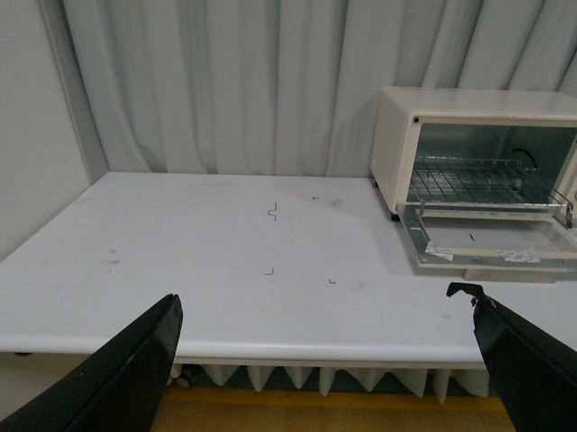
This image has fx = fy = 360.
<question>What's the depth of the spot at 93,271 in this frame, in millimetres? A rough figure will do.</question>
<answer>519</answer>
<question>Camera-to-spot at 522,283 range, in millimetres? A rough figure will do.</question>
<answer>509</answer>
<question>Give me the depth of the spot at 220,314. Answer in millimetres. A rough figure will do.</question>
<answer>451</answer>
<question>how far away is the spot at 294,173 from the camera in this shot
Answer in millimetres. A rough figure will do.</question>
<answer>780</answer>
